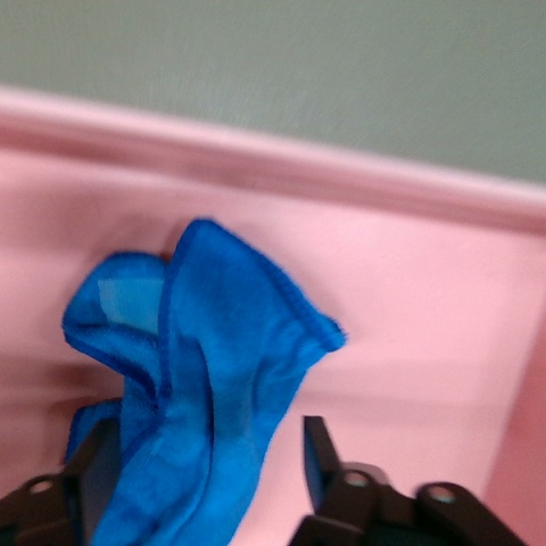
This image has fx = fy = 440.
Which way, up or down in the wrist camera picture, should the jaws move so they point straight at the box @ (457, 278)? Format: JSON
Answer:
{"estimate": "up"}
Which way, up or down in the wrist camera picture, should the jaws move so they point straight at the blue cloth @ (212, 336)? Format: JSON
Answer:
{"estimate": "up"}
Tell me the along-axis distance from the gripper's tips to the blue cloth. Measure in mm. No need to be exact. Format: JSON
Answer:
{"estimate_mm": 35}
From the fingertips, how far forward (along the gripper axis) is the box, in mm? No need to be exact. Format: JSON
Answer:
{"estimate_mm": 66}
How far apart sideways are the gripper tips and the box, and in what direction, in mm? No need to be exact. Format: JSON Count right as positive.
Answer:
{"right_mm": 124}
